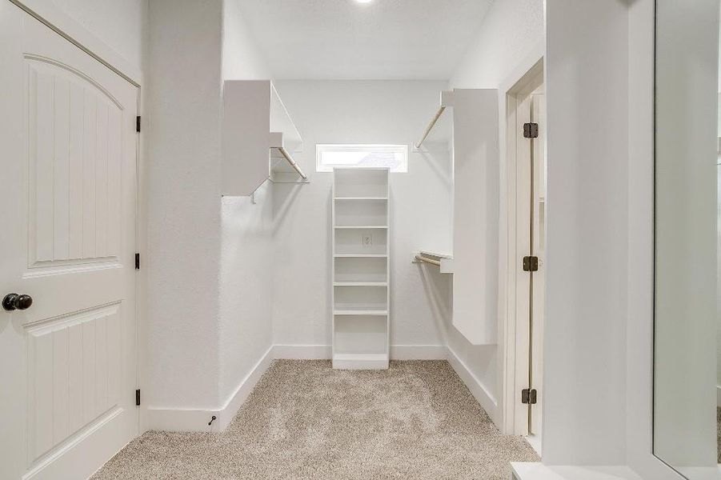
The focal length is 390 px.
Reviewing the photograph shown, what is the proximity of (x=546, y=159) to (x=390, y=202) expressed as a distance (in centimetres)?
292

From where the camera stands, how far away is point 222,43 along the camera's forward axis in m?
2.29

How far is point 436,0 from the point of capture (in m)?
2.56

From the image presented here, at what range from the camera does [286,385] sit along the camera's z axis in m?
3.05

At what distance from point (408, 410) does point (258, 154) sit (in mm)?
1906

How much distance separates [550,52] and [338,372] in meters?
3.04

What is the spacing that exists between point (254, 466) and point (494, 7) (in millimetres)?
3055

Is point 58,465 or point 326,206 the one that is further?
point 326,206

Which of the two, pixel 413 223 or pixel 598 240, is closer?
pixel 598 240

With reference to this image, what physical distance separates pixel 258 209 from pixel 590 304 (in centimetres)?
272

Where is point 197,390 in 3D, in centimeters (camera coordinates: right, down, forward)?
(-96, 88, 227)

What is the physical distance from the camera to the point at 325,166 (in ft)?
12.6

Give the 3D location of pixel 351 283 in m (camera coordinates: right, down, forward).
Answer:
(-0.08, 0.40, 3.53)

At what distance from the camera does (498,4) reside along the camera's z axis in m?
2.46

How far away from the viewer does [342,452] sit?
203cm

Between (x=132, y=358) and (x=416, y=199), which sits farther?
(x=416, y=199)

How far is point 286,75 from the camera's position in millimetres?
3701

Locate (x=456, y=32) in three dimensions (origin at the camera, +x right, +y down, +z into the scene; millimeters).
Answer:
(731, -1581, 2938)

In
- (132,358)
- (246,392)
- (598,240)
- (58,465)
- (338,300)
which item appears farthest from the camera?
(338,300)

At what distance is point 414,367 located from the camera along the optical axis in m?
3.53

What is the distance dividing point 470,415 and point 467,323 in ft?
2.06

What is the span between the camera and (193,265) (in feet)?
7.48

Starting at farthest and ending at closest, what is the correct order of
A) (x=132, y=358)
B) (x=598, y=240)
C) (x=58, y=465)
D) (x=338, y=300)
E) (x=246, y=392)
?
1. (x=338, y=300)
2. (x=246, y=392)
3. (x=132, y=358)
4. (x=58, y=465)
5. (x=598, y=240)
